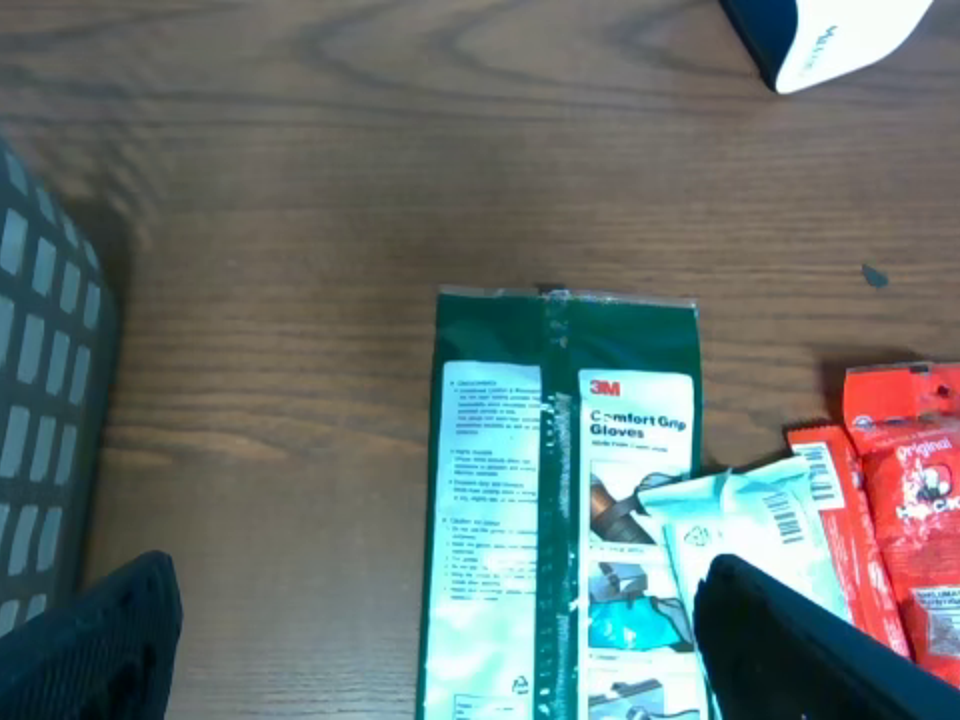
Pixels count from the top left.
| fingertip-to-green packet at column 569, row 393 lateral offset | 7.0 cm to the right |
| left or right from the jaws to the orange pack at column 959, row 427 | Right |
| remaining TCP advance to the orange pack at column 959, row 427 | 19.0 cm |
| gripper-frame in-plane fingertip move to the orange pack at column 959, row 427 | 25.0 cm to the right, then 9.0 cm down |
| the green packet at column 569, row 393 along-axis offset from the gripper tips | 22.1 cm |
